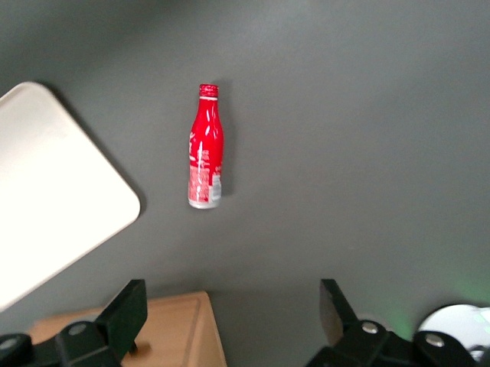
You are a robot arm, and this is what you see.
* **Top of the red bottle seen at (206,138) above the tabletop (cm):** 5.5
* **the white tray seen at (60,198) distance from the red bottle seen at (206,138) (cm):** 27.6
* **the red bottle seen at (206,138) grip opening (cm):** 4.9
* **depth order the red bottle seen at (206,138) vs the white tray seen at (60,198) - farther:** white tray
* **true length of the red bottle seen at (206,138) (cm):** 18.1
